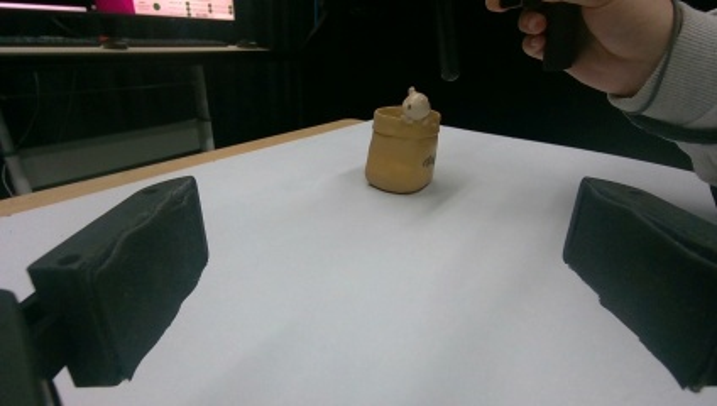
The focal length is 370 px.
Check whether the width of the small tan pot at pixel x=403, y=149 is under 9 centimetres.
yes

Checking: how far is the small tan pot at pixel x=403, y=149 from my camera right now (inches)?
around 14.7 inches

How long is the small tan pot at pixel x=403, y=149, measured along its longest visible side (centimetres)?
around 10.9 centimetres

